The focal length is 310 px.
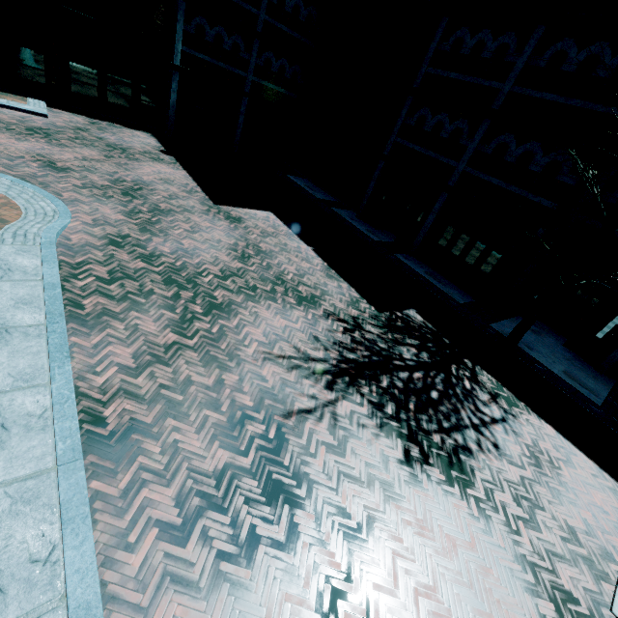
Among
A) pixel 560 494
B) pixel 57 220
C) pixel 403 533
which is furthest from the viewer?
pixel 57 220

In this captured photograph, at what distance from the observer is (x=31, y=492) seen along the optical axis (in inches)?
126

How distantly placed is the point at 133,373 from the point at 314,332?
387cm

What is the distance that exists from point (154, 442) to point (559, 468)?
7.89m

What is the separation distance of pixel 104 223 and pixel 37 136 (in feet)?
22.4

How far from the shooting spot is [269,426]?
16.3 ft

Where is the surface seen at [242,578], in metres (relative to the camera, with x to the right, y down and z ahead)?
(-0.72, 2.93, 3.35)

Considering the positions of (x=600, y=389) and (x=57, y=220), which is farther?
(x=600, y=389)

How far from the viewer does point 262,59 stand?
17.9 meters

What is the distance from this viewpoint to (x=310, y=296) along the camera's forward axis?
343 inches

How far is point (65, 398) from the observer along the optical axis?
4070 mm

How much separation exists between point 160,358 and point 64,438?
70.3 inches

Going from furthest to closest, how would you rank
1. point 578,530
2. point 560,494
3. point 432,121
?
point 432,121 → point 560,494 → point 578,530

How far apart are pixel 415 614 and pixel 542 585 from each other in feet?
7.36

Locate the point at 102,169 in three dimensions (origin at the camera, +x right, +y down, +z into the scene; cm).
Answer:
(-727, -492, 1090)

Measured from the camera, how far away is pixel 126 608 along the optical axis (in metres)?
2.89

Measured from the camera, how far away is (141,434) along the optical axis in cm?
420

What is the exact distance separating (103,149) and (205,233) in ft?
23.6

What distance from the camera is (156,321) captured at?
596 centimetres

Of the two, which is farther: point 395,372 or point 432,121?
point 432,121

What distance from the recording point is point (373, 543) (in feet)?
13.4

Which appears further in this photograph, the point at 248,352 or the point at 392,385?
the point at 392,385

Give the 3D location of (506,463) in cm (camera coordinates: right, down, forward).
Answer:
(389, 305, 609)
